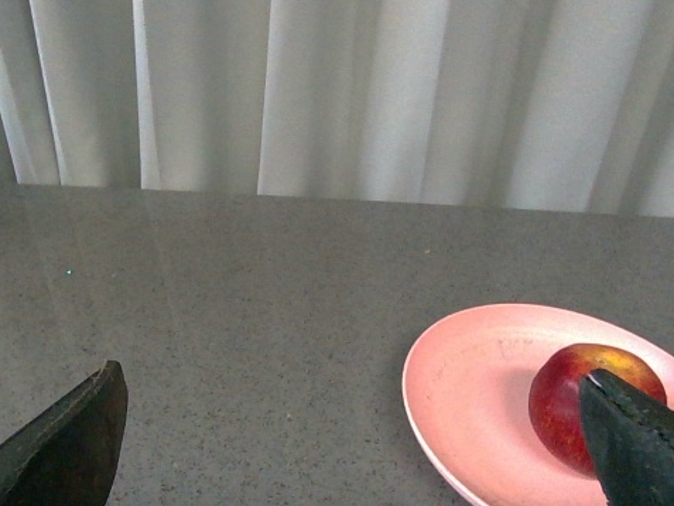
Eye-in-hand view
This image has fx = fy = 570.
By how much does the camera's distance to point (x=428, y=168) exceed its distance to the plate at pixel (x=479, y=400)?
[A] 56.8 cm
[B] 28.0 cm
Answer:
[B]
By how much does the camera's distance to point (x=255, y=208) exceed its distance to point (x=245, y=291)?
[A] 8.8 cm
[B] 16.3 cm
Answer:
[B]
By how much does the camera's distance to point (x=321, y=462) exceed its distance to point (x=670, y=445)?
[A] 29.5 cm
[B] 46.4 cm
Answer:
[A]
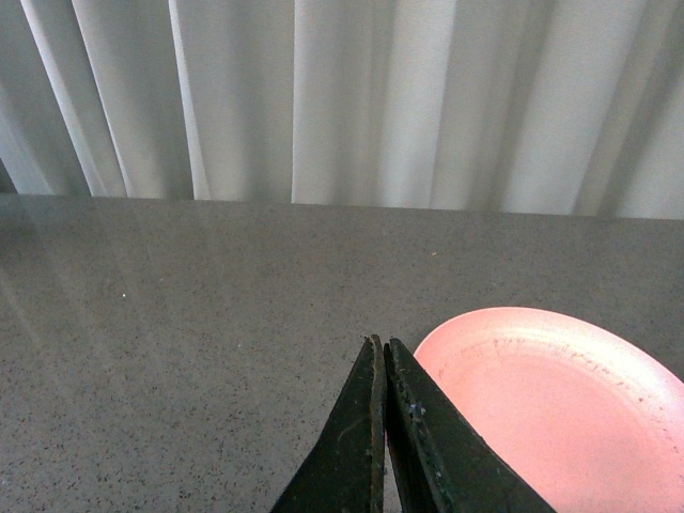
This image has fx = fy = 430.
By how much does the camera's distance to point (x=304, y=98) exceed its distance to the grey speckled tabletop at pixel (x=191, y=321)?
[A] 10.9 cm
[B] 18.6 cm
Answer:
[A]
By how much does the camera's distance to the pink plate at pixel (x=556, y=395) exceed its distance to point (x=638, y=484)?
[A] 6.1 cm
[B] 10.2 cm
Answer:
[A]
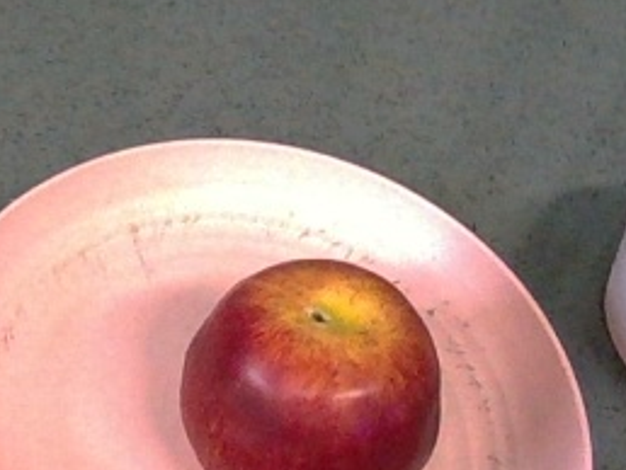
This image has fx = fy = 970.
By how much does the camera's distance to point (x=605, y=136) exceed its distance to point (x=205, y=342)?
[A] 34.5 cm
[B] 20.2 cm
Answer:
[B]
